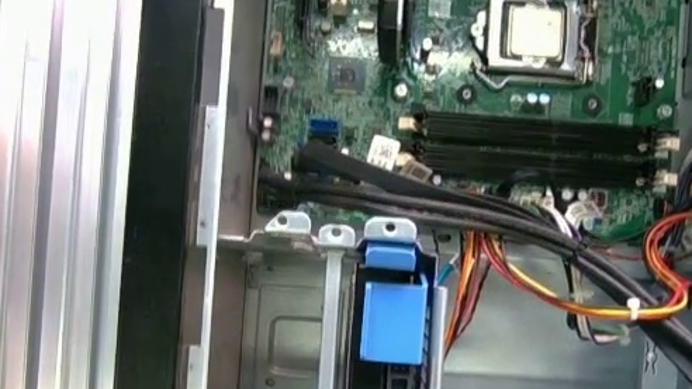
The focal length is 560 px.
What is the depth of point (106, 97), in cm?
34.4
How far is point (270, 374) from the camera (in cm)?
33.7
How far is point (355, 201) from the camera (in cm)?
25.9
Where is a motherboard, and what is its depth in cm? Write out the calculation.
Pixel: (481, 59)
Opposite edges: (264, 67), (679, 84)
Span in the image = sqrt((679 - 264)^2 + (84 - 67)^2) = 415 px
Actual span ≈ 24.7 cm
Depth = focal length * actual span / span in the image = 560 * 24.7 / 415 = 33.3 cm
